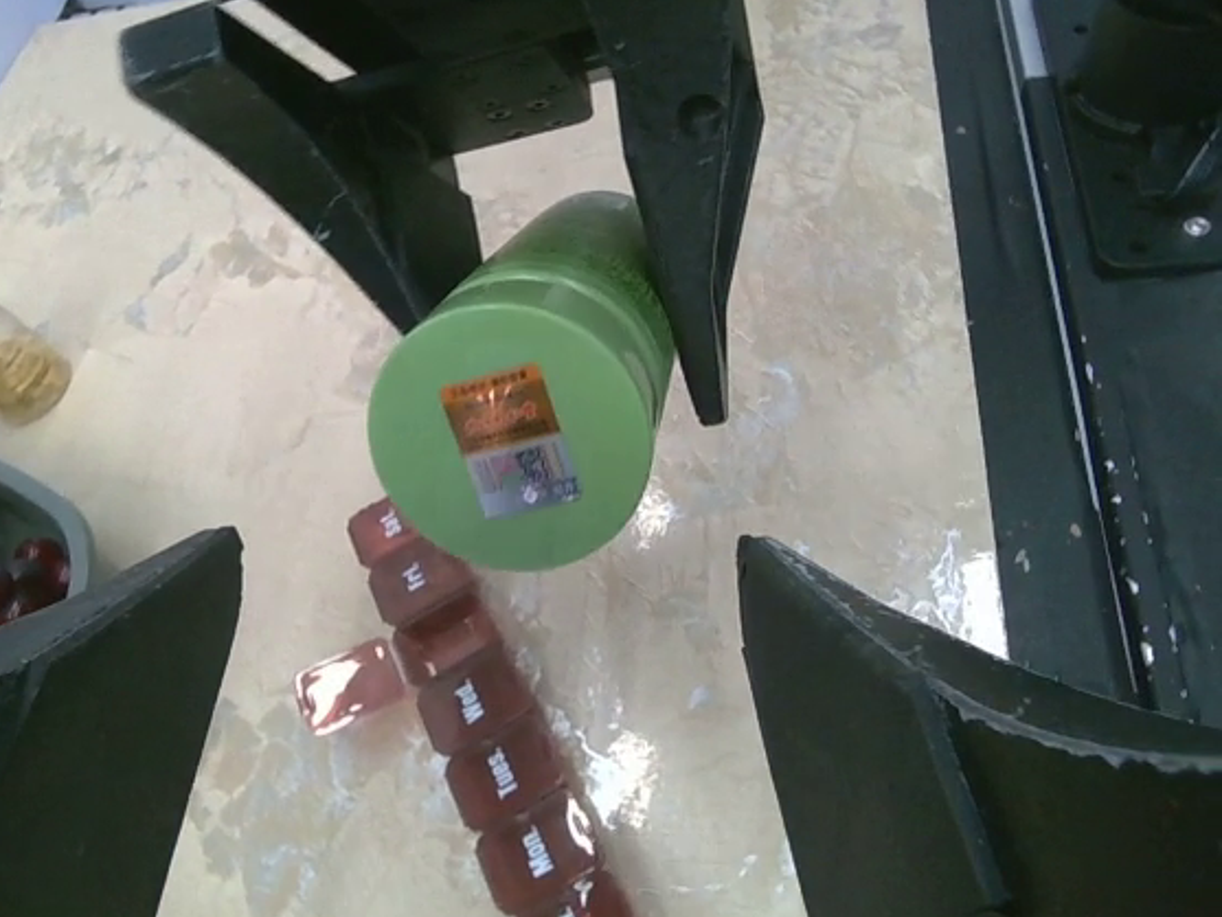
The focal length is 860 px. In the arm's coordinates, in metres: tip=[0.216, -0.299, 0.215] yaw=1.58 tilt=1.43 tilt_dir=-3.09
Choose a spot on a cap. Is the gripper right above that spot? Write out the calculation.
Cap: at (516, 415)
Where the gripper would land: (494, 571)
Offset right in the image ≈ 0.011 m
Offset up in the image ≈ 0.018 m
Image right, in the arm's axes = (cos(yaw), sin(yaw)) = (cos(1.58), sin(1.58)) = (-0.009, 1.000)
Image up, in the arm's axes = (-sin(yaw), cos(yaw)) = (-1.000, -0.009)
Move = offset right × image right + offset up × image up = 0.011 × (-0.009, 1.000) + 0.018 × (-1.000, -0.009) = (-0.018, 0.011) m
Goal = tip + move = (0.216, -0.299) + (-0.018, 0.011) = (0.198, -0.288) m
Length of the move = √((-0.018)² + 0.011²) = 0.021 m
Lined up (within 0.02 m)? 0.021 ≥ 0.02, so no
